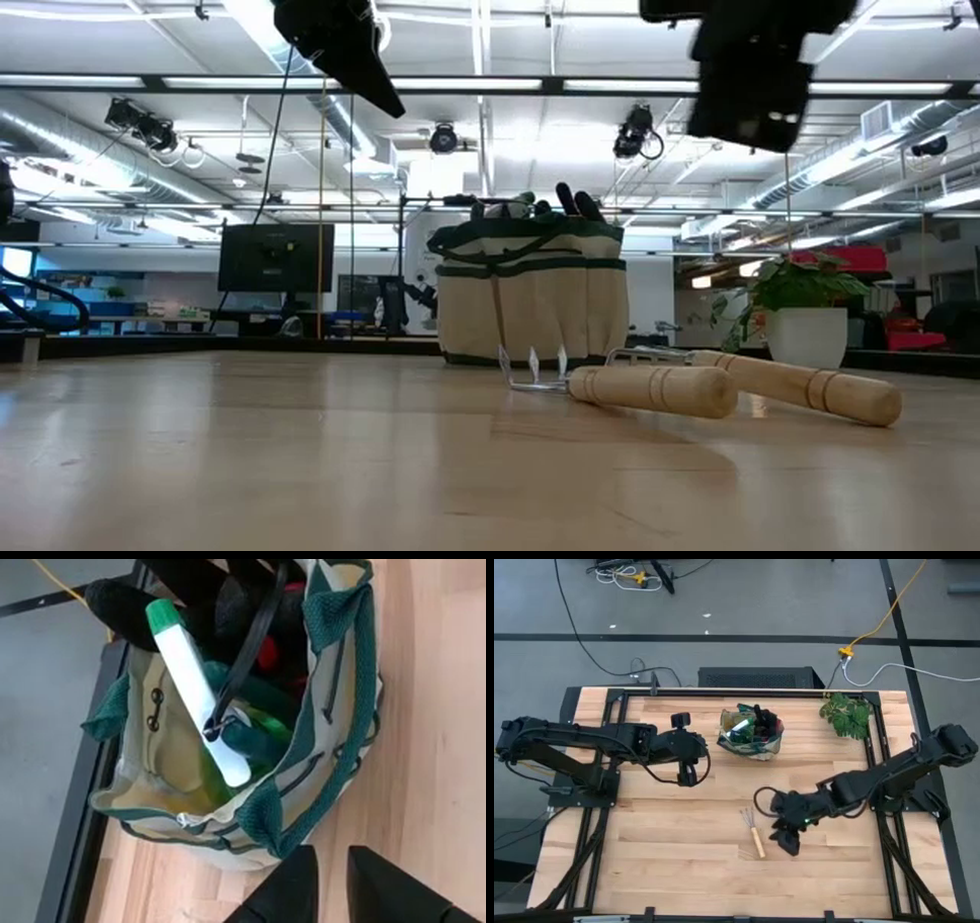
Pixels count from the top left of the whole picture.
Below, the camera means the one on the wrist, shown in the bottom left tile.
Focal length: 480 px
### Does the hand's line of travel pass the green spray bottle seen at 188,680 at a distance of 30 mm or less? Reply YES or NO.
NO

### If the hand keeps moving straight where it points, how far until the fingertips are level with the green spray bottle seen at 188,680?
The green spray bottle seen at 188,680 is 12.5 cm ahead.

